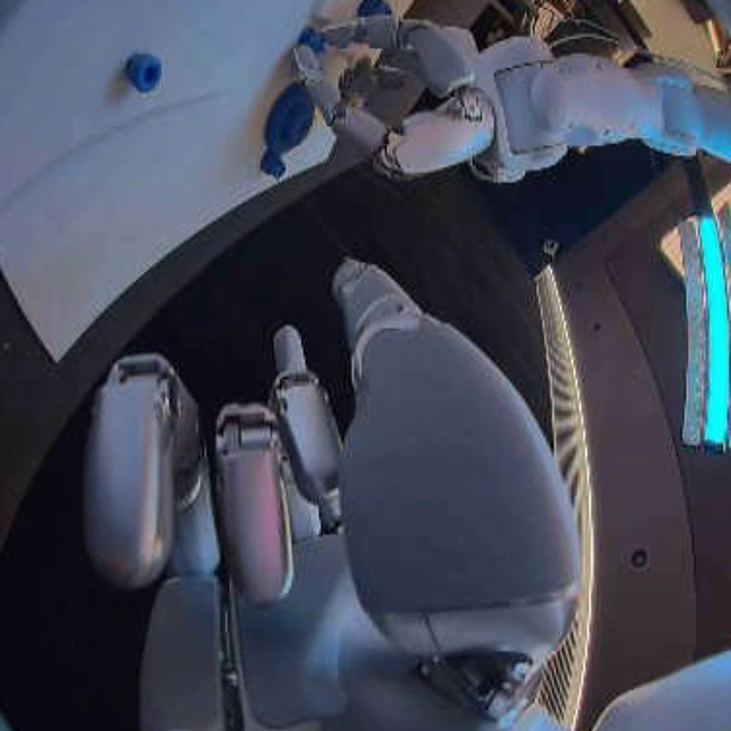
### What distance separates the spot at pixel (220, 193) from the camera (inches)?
It's 7.9 inches away.

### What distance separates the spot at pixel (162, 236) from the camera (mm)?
It's roughly 161 millimetres from the lens.

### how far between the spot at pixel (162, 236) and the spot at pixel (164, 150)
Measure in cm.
Approximately 6.4 centimetres.

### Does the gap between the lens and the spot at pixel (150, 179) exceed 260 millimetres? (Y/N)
N

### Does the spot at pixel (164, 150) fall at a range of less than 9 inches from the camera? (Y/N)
Y

